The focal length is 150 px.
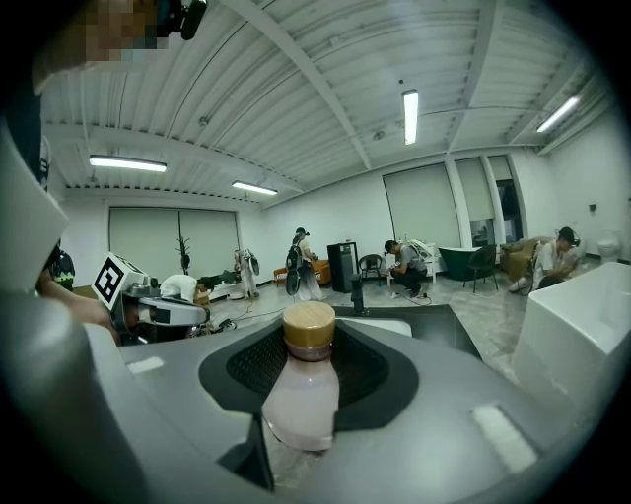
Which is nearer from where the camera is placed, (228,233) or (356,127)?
(356,127)

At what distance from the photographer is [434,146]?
2256mm

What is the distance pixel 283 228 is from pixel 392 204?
3.265 m

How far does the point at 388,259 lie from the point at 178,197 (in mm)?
5073

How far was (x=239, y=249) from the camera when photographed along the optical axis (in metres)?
4.466

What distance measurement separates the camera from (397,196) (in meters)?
3.129

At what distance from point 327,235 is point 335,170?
1.701m

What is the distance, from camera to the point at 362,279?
3.524 m

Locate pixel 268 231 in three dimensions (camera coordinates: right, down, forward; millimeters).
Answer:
(-1604, -636, 5071)

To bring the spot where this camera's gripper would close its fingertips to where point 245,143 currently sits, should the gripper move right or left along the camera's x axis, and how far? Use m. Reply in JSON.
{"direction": "left", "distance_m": 1.078}

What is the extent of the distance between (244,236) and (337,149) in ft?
12.103

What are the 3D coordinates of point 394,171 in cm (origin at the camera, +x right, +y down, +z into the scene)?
(190.9, -186.2, 305.5)

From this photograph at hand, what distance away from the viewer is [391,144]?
2.396m

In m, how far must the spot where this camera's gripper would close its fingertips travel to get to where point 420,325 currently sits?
0.547

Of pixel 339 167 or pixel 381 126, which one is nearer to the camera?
pixel 381 126

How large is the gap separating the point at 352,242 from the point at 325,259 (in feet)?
4.195

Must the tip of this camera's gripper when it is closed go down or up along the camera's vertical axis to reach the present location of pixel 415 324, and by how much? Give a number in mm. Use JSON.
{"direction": "down", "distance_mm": 217}

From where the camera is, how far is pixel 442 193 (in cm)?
259.5

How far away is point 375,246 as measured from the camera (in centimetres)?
344.7

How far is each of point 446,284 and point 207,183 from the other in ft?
17.739

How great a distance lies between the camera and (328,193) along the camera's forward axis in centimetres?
389.9

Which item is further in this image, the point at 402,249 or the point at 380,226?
the point at 380,226

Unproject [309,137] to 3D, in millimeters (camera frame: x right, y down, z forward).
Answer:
(-88, -1852, 2104)

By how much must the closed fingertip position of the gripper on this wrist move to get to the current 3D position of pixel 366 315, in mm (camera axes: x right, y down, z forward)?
(232, 233, 492)

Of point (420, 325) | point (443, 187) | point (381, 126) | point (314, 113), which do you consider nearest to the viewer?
point (420, 325)

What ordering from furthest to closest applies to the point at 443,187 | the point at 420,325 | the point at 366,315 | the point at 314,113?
the point at 443,187 > the point at 314,113 > the point at 366,315 > the point at 420,325

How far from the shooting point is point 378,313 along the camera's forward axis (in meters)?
0.594
